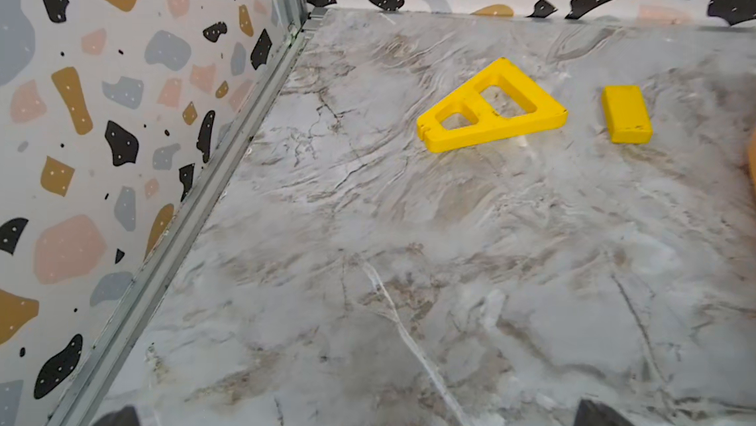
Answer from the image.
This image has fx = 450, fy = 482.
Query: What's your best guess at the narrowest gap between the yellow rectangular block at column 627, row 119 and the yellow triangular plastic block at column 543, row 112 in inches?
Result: about 1.4 inches
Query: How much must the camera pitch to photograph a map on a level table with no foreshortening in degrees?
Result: about 37 deg
